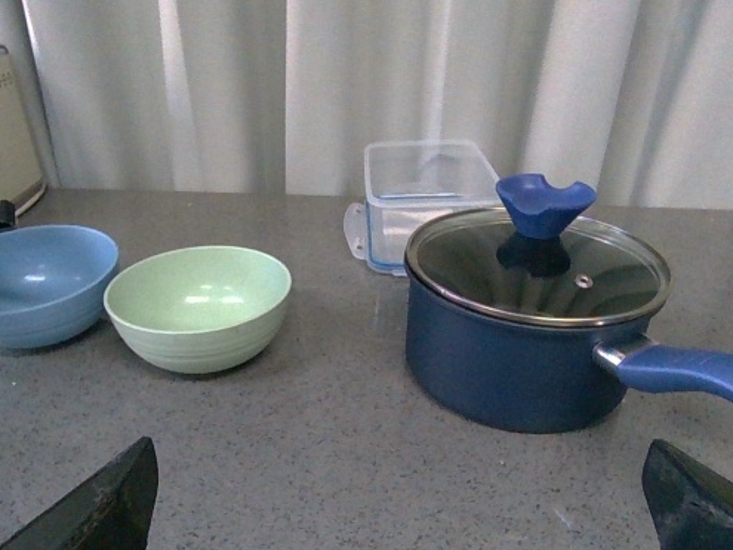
Estimate depth: the dark blue saucepan. Give it in cm. Leave out the unit.
35.5

Please say if the dark blue saucepan is on the left or right of the tool.
right

